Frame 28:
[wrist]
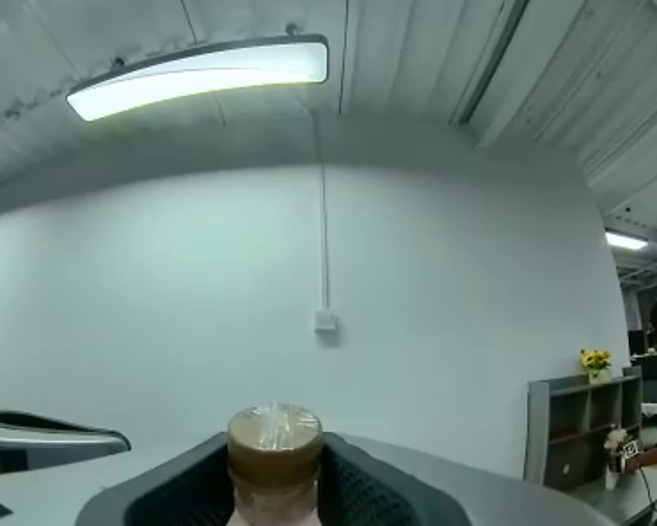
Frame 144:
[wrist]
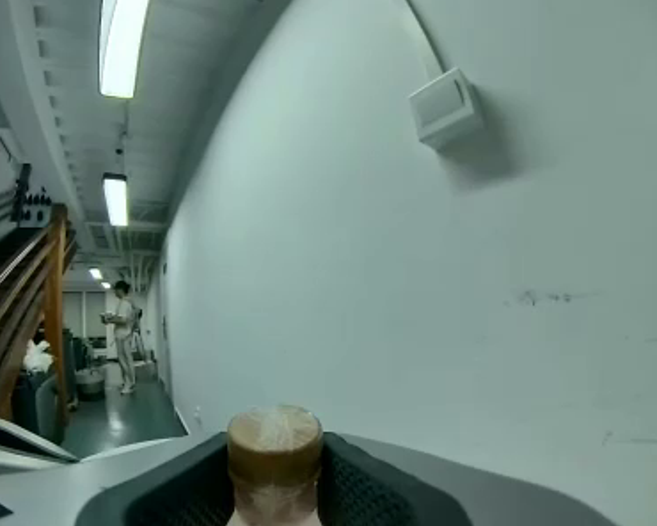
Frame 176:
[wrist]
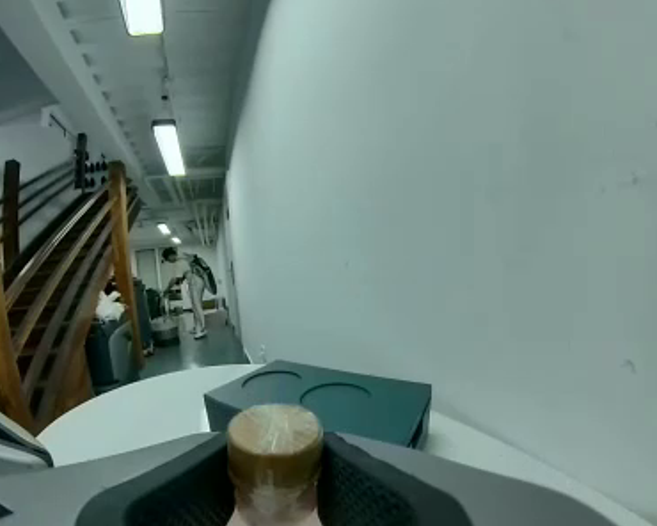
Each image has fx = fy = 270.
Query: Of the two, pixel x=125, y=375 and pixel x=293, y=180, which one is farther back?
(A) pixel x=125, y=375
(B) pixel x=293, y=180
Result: A
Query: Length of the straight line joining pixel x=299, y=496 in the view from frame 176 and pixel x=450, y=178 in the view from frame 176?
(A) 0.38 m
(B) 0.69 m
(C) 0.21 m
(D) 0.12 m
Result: A
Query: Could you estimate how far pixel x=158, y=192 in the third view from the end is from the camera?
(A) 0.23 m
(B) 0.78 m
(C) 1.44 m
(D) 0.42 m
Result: C
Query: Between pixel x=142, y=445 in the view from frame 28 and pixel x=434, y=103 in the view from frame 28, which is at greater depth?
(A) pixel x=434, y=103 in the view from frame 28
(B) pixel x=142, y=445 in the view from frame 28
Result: A
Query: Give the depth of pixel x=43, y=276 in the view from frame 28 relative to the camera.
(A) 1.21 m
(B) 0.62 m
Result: A
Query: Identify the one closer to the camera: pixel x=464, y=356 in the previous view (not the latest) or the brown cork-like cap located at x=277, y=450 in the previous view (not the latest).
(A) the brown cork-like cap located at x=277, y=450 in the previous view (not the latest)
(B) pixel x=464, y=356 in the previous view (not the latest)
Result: A
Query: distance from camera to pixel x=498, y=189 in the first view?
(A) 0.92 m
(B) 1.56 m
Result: B
